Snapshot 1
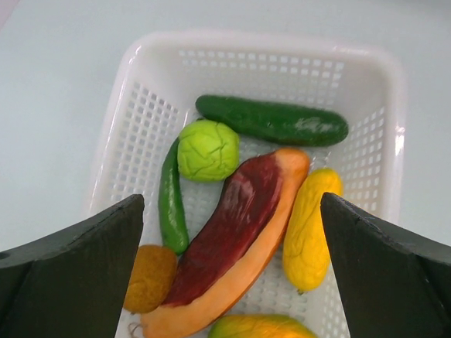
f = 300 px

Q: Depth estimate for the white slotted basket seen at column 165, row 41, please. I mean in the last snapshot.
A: The white slotted basket seen at column 165, row 41 sits 29.4 cm from the camera.
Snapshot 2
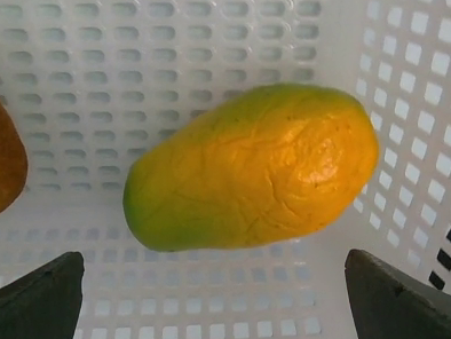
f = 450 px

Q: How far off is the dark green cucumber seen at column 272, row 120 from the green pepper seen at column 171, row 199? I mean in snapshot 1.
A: The dark green cucumber seen at column 272, row 120 lies at a distance from the green pepper seen at column 171, row 199 of about 13.7 cm.
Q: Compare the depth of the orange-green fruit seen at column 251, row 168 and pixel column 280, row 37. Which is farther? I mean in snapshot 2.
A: Between the orange-green fruit seen at column 251, row 168 and pixel column 280, row 37, the object deeper in the scene is pixel column 280, row 37.
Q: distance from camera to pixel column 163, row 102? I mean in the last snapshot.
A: Along the camera's viewing axis, pixel column 163, row 102 is 22.1 cm out.
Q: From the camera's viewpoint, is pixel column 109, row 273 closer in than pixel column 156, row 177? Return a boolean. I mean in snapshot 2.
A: False
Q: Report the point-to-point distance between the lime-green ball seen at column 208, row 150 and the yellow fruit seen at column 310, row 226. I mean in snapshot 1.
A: Measured point to point, the lime-green ball seen at column 208, row 150 and the yellow fruit seen at column 310, row 226 are 12.1 cm apart.
